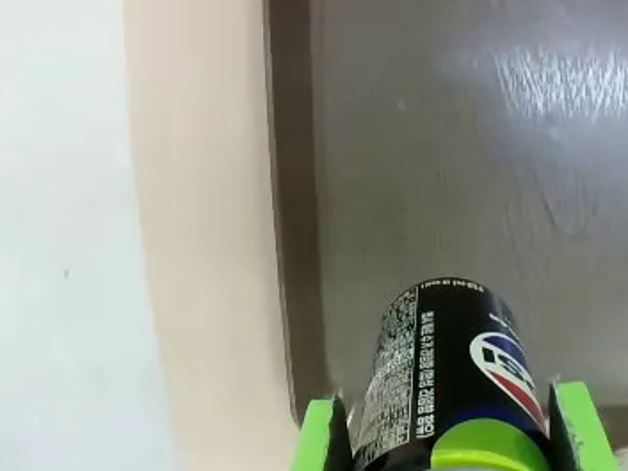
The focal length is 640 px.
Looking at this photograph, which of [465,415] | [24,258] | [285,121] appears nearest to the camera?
[465,415]

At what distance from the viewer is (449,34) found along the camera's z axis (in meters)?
0.315

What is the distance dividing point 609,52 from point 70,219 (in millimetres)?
336

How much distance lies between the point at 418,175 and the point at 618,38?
13.0 cm

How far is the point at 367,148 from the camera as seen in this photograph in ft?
1.120

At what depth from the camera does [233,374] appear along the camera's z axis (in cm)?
40.8

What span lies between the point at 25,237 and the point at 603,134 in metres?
0.367

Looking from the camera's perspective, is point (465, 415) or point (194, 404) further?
point (194, 404)

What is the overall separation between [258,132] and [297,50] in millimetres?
53

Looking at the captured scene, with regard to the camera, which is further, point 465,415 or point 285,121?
point 285,121

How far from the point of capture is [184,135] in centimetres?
36.4

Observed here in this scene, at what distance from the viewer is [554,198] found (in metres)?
0.330

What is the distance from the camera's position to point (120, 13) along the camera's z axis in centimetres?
35.0

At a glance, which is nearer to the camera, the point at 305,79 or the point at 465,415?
the point at 465,415

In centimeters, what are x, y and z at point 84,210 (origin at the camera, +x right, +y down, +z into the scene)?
(-14.7, -1.6, 39.3)

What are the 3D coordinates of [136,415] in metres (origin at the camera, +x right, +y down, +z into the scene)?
(-0.130, 0.126, 0.437)

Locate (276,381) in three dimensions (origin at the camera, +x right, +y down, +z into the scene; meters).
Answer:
(-0.025, 0.093, 0.404)

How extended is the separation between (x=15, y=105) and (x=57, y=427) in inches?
9.45

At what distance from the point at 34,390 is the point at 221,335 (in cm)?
17.2

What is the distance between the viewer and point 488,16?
30.8 centimetres

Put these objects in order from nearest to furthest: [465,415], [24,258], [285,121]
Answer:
[465,415], [285,121], [24,258]

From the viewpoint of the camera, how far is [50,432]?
1.513ft

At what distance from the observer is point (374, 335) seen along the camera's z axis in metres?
0.375
